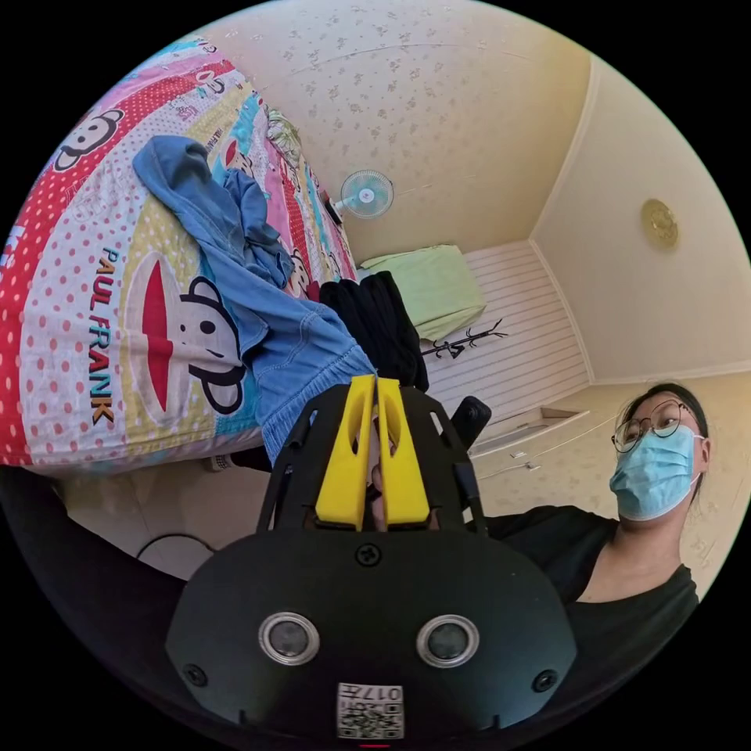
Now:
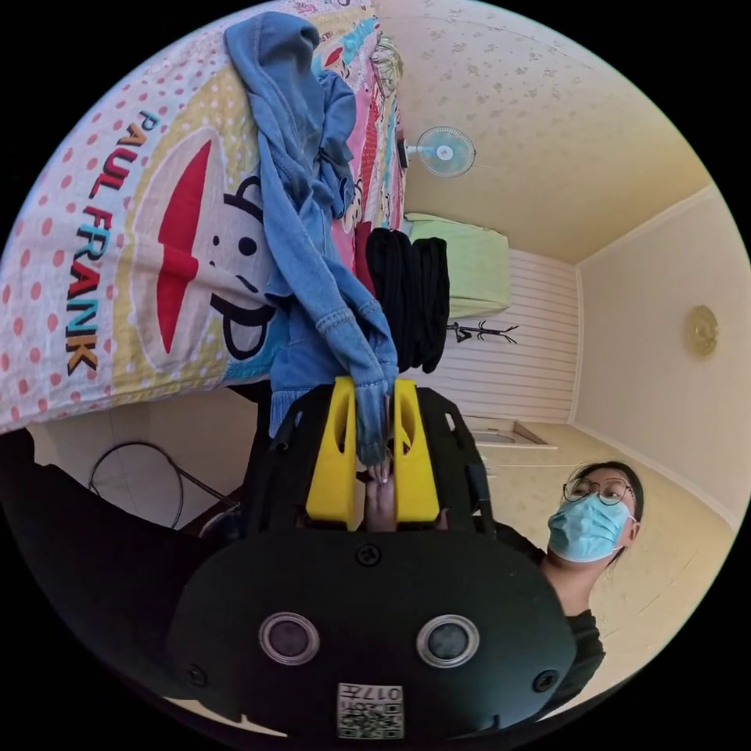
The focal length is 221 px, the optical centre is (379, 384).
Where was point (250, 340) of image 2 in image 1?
[229, 397]
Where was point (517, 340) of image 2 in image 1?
[508, 332]
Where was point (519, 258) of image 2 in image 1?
[475, 258]
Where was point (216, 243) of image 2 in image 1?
[183, 329]
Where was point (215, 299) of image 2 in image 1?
[192, 368]
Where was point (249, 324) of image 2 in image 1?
[225, 384]
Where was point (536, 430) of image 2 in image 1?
[563, 406]
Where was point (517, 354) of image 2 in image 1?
[514, 345]
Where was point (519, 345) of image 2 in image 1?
[511, 336]
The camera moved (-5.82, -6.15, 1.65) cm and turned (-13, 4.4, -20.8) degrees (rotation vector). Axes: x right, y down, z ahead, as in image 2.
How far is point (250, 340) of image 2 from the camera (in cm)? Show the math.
Same point in image 1: (229, 397)
Lens distortion: too large to triangulate
Estimated depth ≈ 19.7 cm
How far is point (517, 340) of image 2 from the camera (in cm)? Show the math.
Same point in image 1: (508, 332)
Lens distortion: too large to triangulate
Estimated depth ≈ 221.6 cm
